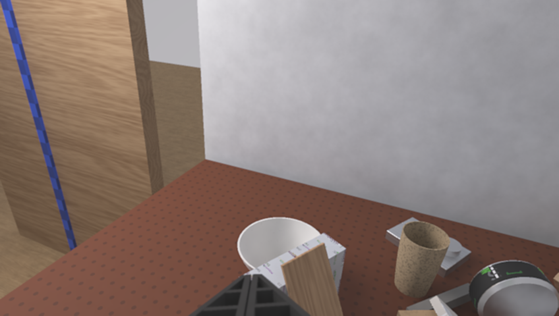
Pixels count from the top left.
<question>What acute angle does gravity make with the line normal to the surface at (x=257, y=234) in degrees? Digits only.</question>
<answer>65</answer>
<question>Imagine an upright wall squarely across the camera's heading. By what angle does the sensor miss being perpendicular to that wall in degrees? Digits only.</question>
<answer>64</answer>
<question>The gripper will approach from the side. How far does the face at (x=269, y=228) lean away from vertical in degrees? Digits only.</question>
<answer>25</answer>
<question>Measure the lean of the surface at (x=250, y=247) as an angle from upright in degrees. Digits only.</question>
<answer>28</answer>
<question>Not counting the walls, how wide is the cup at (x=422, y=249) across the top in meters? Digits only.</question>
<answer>0.05</answer>
